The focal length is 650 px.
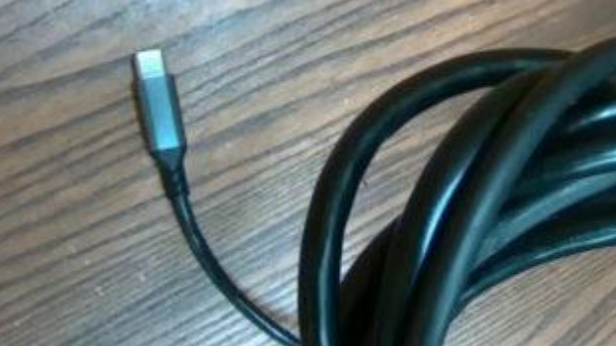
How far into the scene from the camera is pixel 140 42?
19.5 cm

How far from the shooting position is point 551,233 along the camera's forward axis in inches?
3.41

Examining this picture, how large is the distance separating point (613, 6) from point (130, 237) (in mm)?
192

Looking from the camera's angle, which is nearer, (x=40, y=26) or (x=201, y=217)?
(x=40, y=26)

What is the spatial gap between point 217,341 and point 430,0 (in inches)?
5.26

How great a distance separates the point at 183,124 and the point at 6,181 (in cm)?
5.1

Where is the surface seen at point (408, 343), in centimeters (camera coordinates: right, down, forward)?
(1.2, 2.1, 7.8)

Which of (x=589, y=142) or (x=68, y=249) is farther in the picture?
(x=68, y=249)

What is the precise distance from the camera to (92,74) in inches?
7.58

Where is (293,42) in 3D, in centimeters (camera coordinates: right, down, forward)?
(-0.4, -4.0, 20.7)

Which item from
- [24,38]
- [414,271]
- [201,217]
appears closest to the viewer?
[414,271]

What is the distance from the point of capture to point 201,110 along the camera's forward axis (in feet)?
0.665

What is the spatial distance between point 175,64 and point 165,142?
0.023 meters

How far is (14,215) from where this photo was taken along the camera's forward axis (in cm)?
19.2

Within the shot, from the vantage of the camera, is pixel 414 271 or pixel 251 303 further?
pixel 251 303

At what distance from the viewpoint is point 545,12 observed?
23.1cm

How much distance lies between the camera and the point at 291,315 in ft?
0.727

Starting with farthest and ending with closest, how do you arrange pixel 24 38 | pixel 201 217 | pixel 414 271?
pixel 201 217, pixel 24 38, pixel 414 271

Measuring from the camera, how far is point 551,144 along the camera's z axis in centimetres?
8.3

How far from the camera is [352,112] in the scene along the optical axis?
0.217 metres

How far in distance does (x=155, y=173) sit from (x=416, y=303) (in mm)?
138

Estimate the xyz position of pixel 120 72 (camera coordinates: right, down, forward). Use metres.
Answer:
(-0.053, -0.028, 0.195)
